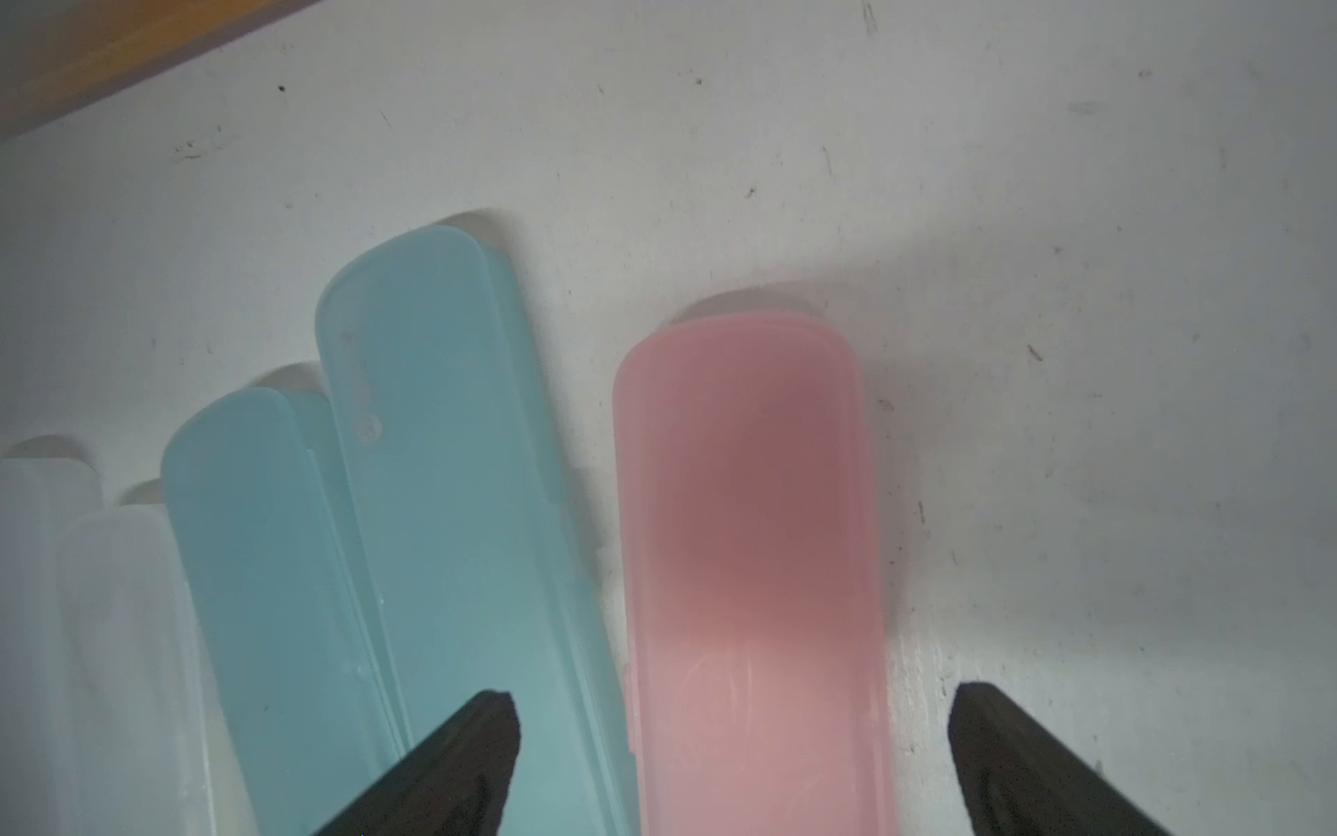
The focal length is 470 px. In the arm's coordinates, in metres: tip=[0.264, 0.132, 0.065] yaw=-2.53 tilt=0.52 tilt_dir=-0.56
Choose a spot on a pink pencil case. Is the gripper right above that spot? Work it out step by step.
Pink pencil case: at (745, 460)
Going straight down, the gripper lands at: (738, 614)
Gap right in the image ≈ 0.002 m
Gap up in the image ≈ 0.043 m
Image right, in the arm's axes = (cos(yaw), sin(yaw)) = (cos(-2.53), sin(-2.53)) = (-0.819, -0.574)
Image up, in the arm's axes = (-sin(yaw), cos(yaw)) = (0.574, -0.819)
Move = gap right × image right + gap up × image up = 0.002 × (-0.819, -0.574) + 0.043 × (0.574, -0.819) = (0.023, -0.036) m
New position = tip + move = (0.264, 0.132) + (0.023, -0.036) = (0.287, 0.096) m
Distance to move = √(0.023² + (-0.036)²) = 0.043 m
Lined up (within 0.02 m)? 0.043 ≥ 0.02, so no
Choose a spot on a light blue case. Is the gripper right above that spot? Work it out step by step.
Light blue case: at (448, 439)
Going straight down, the gripper lands at: (738, 614)
Gap right in the image ≈ -0.098 m
Gap up in the image ≈ 0.049 m
Image right, in the arm's axes = (cos(yaw), sin(yaw)) = (cos(-2.53), sin(-2.53)) = (-0.819, -0.574)
Image up, in the arm's axes = (-sin(yaw), cos(yaw)) = (0.574, -0.819)
Move = gap right × image right + gap up × image up = -0.098 × (-0.819, -0.574) + 0.049 × (0.574, -0.819) = (0.108, 0.016) m
New position = tip + move = (0.264, 0.132) + (0.108, 0.016) = (0.372, 0.148) m
Distance to move = √(0.108² + 0.016²) = 0.109 m
Lined up (within 0.02 m)? 0.109 ≥ 0.02, so no
